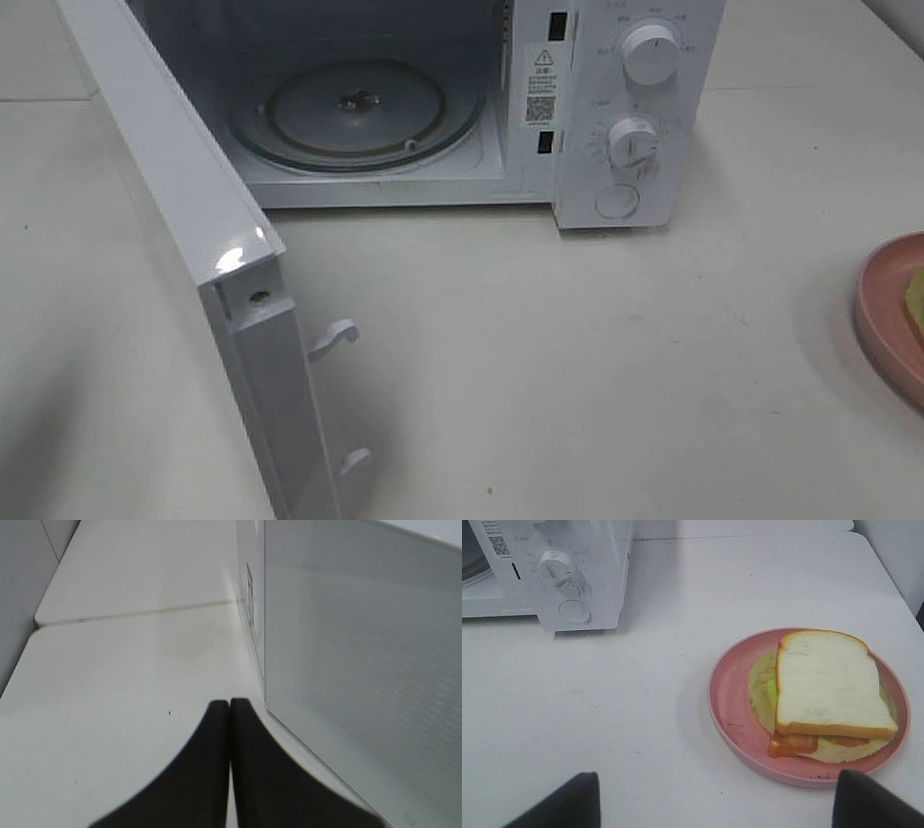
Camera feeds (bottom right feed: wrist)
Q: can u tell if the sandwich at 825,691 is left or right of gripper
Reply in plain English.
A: The side of the gripper that the sandwich at 825,691 is on is the right.
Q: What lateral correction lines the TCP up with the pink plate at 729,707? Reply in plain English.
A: Centering the tool tip on the pink plate at 729,707 calls for a sideways translation of 2.1 cm to the right.
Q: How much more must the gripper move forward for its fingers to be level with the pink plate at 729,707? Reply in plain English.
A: The fingertips would come level with the pink plate at 729,707 after a forward move of 30.5 cm.
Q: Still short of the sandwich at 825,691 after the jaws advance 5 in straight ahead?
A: Yes
